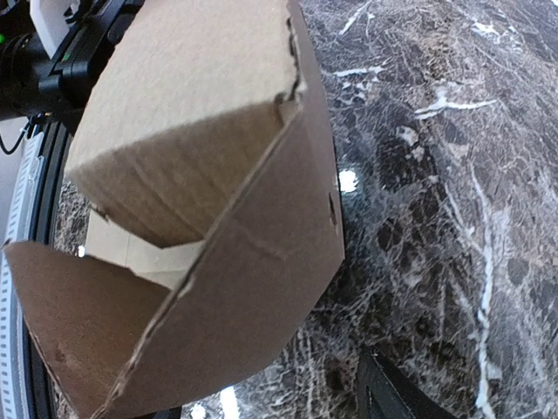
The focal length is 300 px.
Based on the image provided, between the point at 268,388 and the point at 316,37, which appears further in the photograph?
the point at 316,37

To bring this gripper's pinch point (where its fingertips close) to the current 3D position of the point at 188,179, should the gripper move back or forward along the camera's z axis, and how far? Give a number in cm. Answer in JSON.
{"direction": "back", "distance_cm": 3.3}

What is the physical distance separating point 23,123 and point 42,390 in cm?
44.2

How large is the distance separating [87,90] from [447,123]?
0.214 meters

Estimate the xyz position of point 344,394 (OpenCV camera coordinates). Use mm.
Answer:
(40, 100, 138)

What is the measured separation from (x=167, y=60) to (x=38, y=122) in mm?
459

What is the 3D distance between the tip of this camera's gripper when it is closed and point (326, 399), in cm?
7.6

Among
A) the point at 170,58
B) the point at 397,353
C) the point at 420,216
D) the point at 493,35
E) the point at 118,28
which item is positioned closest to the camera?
the point at 170,58

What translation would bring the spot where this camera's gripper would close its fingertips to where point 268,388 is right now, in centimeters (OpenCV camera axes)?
(-0.2, 5.0, 5.7)

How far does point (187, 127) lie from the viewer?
2.05 inches

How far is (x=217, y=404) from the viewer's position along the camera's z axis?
154mm

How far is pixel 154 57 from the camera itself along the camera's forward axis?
6.7 cm

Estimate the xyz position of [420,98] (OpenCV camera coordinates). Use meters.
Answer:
(0.109, -0.081, 0.188)

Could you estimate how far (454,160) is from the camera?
0.166m

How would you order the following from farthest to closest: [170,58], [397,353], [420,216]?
1. [420,216]
2. [397,353]
3. [170,58]

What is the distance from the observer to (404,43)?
21.0 centimetres

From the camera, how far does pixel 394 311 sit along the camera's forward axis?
148 millimetres

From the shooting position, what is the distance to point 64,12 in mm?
103

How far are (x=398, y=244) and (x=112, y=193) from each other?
0.148 m

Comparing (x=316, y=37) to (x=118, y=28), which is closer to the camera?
(x=118, y=28)

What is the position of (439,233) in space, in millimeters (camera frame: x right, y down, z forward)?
(98, 13, 154)

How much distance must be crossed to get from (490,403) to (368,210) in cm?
13.9

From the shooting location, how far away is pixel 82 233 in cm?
23.7

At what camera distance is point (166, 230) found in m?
0.073

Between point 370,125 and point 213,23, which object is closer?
point 213,23

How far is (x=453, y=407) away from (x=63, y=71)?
25.6 cm

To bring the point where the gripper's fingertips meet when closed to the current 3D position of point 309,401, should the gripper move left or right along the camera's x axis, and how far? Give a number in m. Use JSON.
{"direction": "right", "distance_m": 0.021}
